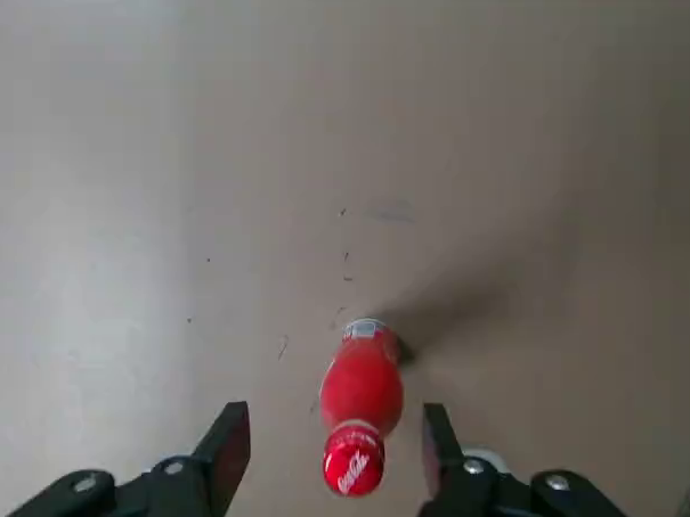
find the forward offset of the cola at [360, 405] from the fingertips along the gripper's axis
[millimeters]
67
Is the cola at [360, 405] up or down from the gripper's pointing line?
down
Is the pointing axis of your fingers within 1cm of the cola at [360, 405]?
no
